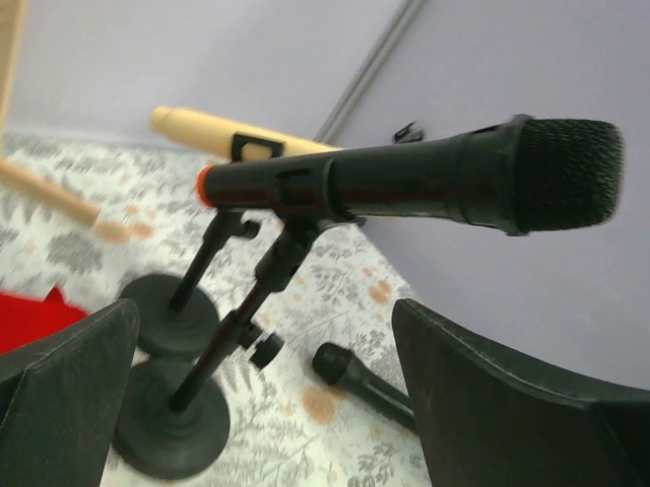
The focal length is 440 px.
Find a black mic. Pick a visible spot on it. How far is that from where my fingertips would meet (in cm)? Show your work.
Where the fingertips would meet: at (267, 303), depth ≈ 14.9 cm
Black mic: at (521, 177), depth ≈ 16.3 cm
Forward = object depth − fingertip depth = 16.3 − 14.9 = 1.4 cm
Right of the fingertips ≈ 9.5 cm
Down from the fingertips ≈ -4.5 cm
Straight-line distance = √(forward² + right² + down²) = √(1.4² + 9.5² + (-4.5)²) = 10.6 cm
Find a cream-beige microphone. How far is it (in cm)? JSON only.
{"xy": [201, 131], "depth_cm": 35.7}
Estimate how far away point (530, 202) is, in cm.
16.5
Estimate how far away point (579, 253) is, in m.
0.684
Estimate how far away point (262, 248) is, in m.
0.655
